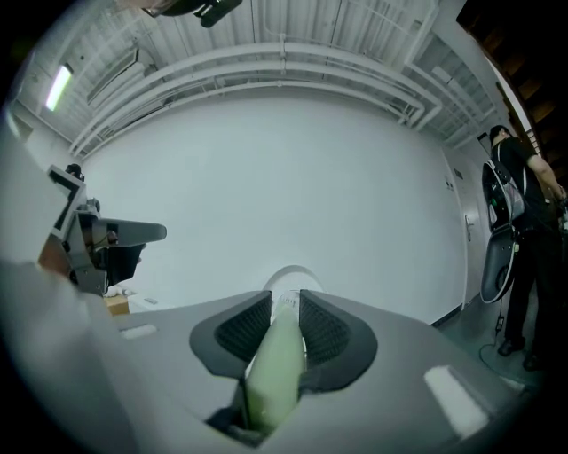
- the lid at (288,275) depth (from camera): 666 mm
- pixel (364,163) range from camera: 892 mm
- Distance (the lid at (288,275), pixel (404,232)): 888 mm
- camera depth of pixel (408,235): 795 mm
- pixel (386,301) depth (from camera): 692 mm
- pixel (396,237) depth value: 785 mm
